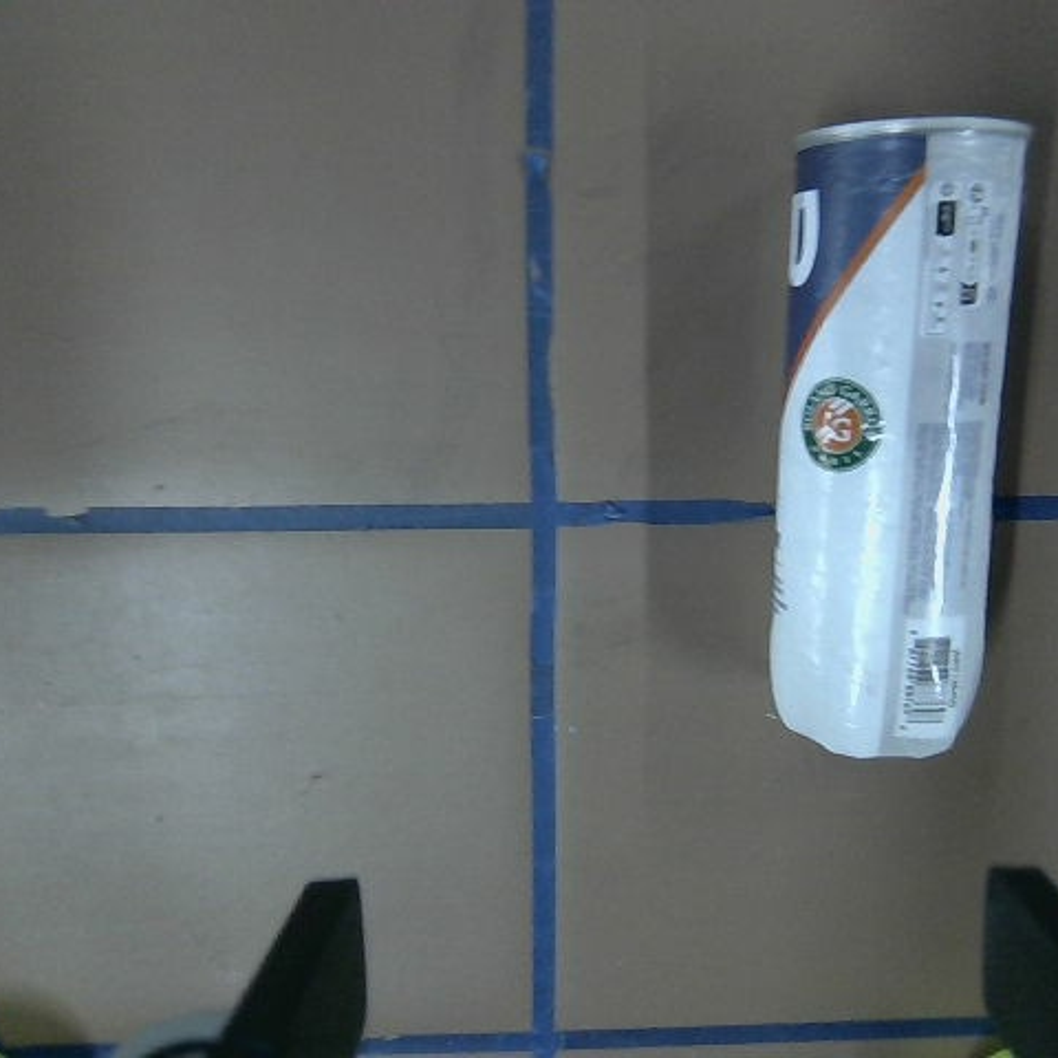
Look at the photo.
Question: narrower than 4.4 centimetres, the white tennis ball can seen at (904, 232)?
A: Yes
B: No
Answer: B: No

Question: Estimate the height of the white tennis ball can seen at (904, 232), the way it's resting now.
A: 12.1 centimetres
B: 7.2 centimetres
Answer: B: 7.2 centimetres

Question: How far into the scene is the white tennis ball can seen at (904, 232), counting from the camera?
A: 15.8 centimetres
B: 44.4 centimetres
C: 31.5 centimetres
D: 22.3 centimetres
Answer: C: 31.5 centimetres

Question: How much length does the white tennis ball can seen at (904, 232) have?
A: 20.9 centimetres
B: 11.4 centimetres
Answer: A: 20.9 centimetres

